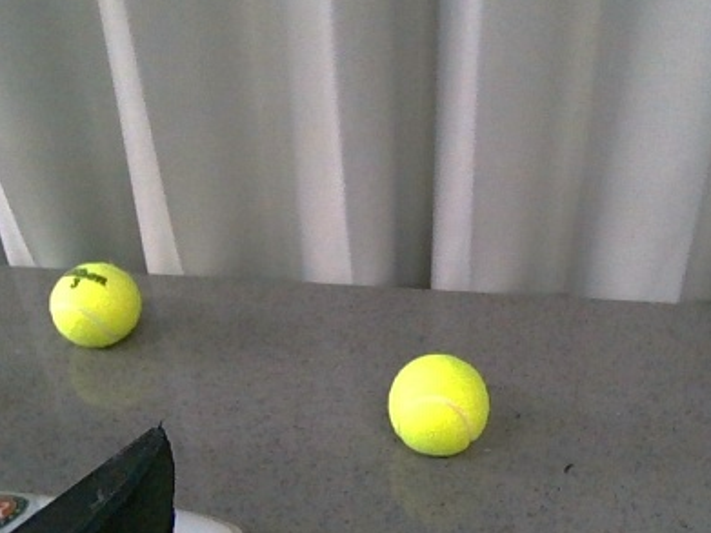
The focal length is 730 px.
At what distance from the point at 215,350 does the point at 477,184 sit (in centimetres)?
26.3

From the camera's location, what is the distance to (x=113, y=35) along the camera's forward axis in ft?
1.97

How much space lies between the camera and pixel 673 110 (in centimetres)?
57.1

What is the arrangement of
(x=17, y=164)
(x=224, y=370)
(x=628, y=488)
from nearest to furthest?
1. (x=628, y=488)
2. (x=224, y=370)
3. (x=17, y=164)

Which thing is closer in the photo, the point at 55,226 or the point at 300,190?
the point at 300,190

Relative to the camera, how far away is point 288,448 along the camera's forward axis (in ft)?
1.65

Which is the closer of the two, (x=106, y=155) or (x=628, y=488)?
(x=628, y=488)

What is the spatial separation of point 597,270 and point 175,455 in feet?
1.36

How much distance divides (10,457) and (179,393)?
12.1 centimetres

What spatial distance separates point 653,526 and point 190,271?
483 millimetres

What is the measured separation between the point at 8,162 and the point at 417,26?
0.40 meters

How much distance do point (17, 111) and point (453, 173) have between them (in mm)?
397

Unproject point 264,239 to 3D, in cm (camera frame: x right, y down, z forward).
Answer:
(-8.9, -2.7, 73.1)

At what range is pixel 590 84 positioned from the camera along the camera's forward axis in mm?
599

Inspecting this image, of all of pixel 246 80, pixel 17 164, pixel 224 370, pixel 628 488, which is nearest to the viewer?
pixel 628 488

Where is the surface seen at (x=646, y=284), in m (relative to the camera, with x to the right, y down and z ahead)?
(0.273, 0.017, 0.661)

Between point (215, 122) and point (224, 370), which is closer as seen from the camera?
point (224, 370)

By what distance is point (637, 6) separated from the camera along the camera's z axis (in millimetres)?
551

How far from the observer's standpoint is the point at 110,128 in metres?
0.69

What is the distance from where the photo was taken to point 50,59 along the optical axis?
26.23 inches

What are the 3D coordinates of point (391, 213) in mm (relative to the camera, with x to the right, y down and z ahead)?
(35, -49, 679)

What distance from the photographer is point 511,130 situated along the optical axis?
1.984 ft

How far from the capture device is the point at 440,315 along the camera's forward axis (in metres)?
0.65
